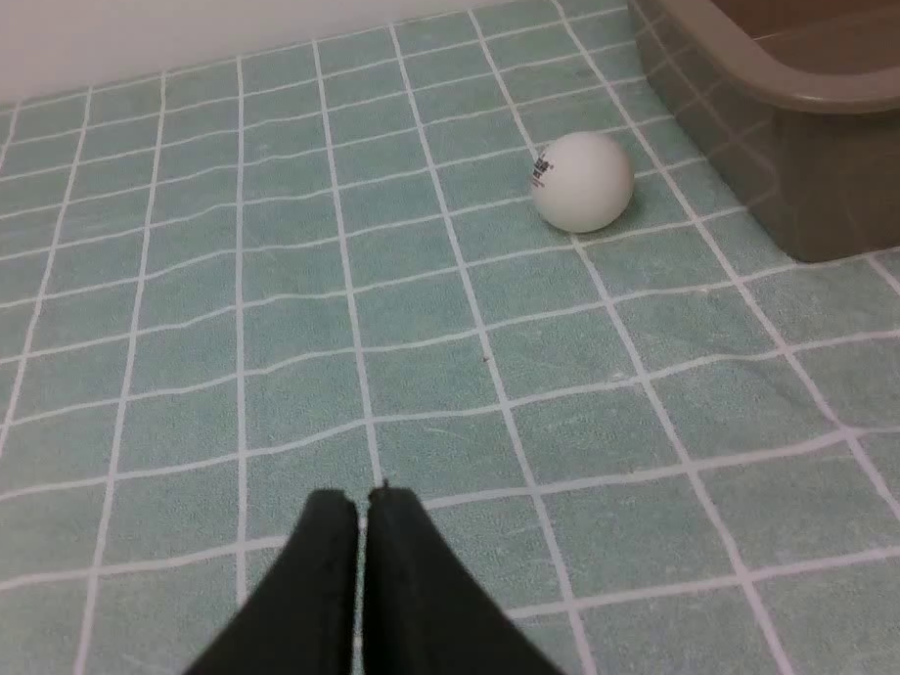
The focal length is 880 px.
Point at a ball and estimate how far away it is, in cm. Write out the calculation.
Position in the image: (583, 172)
Opposite edges: (532, 193), (631, 171)
Apparent size = √((631 - 532)² + (193 - 171)²) = 101 px
Physical size ≈ 3.9 cm
Depth = focal length × physical size / apparent size = 880 × 3.9 / 101 = 34.0 cm
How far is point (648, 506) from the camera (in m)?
0.27
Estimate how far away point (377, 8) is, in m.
0.54
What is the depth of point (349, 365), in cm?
33.3
